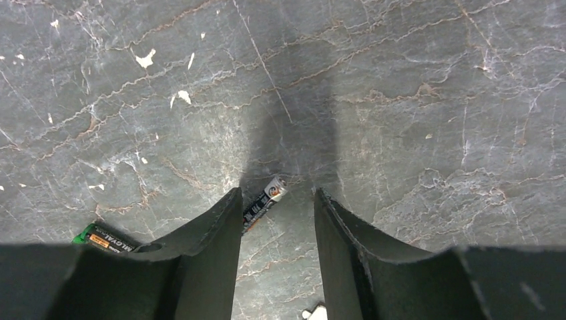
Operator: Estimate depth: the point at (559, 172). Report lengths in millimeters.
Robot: 141 millimeters
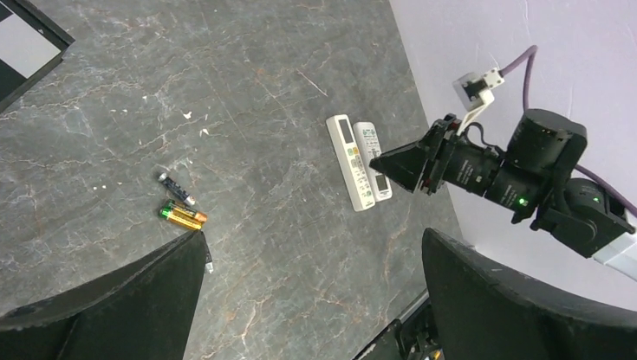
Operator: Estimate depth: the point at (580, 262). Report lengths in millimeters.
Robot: 752 millimeters
